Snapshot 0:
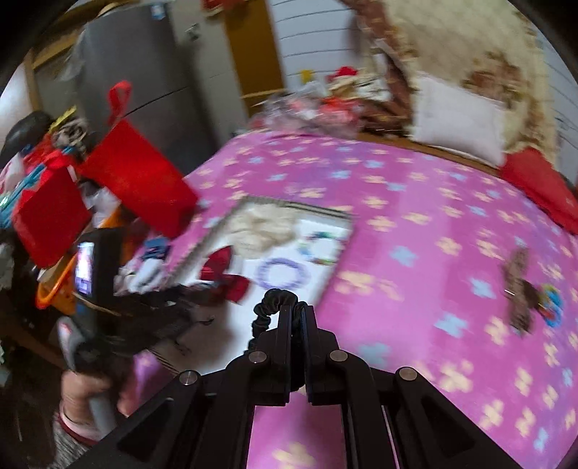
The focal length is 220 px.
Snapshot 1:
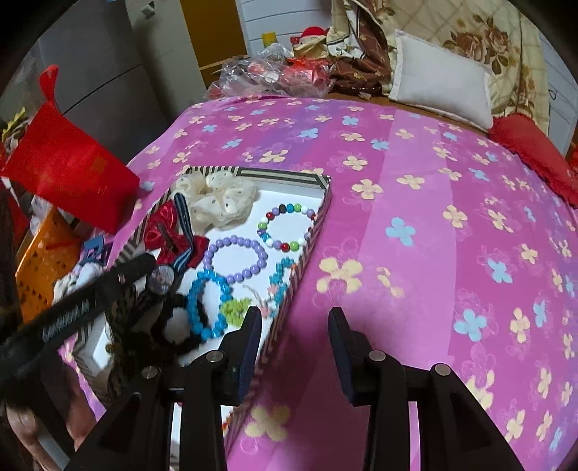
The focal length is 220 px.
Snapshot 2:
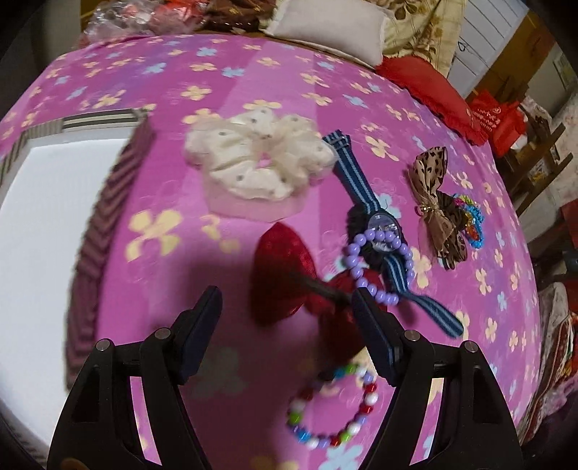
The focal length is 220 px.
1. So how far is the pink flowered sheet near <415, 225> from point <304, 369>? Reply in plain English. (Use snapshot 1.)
Between the pink flowered sheet near <415, 225> and point <304, 369>, the distance is 8.0 inches.
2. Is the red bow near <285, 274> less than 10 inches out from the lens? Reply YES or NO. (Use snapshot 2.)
YES.
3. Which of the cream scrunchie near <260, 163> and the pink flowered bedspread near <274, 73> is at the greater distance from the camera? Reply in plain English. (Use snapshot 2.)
Of the cream scrunchie near <260, 163> and the pink flowered bedspread near <274, 73>, the more remote from the camera is the pink flowered bedspread.
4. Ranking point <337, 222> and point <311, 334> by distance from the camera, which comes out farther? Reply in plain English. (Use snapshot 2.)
Of point <337, 222> and point <311, 334>, the more distant from the viewpoint is point <337, 222>.
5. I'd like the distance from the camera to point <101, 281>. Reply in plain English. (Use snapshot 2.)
In camera coordinates, point <101, 281> has a depth of 4.5 inches.
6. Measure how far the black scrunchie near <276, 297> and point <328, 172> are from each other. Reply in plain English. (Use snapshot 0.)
The Euclidean distance from the black scrunchie near <276, 297> to point <328, 172> measures 18.0 inches.
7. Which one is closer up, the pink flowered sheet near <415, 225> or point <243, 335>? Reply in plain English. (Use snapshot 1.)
Measured from the camera, the closer of the pink flowered sheet near <415, 225> and point <243, 335> is point <243, 335>.
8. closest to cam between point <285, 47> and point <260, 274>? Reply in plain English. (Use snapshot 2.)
Point <285, 47> and point <260, 274> differ in depth, and the closer of them is point <260, 274>.
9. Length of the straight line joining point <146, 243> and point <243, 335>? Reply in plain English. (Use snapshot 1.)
The 3D distance between point <146, 243> and point <243, 335> comes to 9.7 inches.
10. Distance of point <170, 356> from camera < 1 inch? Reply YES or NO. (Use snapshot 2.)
NO.
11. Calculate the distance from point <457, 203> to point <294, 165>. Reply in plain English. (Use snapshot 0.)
As the crow flies, point <457, 203> to point <294, 165> is 16.8 inches.
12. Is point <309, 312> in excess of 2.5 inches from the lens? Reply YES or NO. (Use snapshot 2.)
YES.
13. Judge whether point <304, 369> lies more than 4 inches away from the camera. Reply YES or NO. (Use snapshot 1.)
YES.
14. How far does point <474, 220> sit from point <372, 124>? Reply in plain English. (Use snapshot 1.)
Measured in 3D, the distance from point <372, 124> to point <474, 220> is 11.6 inches.
